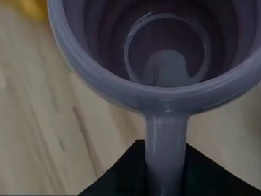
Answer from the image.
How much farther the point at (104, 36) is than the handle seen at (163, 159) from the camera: 5 centimetres.
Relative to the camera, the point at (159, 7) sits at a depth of 15 centimetres.
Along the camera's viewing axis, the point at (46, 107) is 37 centimetres out.
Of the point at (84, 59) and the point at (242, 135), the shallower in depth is the point at (84, 59).
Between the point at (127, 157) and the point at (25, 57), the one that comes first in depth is the point at (127, 157).
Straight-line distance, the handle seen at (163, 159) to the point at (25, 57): 35 centimetres.
